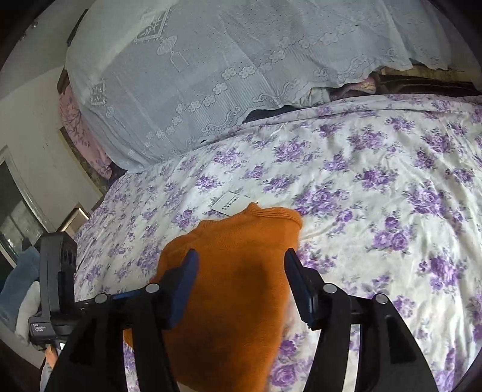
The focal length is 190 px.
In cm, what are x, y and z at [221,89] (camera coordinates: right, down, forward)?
(-7.2, -39.1, 53.4)

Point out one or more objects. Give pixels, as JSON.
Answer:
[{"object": "plain pale wall", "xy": [36, 127]}]

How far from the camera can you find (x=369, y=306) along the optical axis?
0.202ft

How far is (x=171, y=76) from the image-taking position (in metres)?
0.520

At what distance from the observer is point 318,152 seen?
318 mm

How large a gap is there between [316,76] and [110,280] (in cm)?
70.5

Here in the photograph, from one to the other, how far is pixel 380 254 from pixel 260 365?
14.6cm

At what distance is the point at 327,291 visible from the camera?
0.073 m

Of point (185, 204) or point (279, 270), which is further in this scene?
point (185, 204)

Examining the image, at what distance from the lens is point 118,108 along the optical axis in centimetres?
63.3

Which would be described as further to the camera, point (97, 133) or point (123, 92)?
point (97, 133)

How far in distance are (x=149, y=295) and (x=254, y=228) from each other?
0.135 metres

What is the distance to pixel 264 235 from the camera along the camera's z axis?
7.19 inches

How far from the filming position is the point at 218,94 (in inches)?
21.66

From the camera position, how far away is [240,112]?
0.580 metres

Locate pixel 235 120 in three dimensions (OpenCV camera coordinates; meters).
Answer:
(-0.024, -0.299, 0.605)

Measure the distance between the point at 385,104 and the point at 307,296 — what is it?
422 mm

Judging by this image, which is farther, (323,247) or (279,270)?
(323,247)
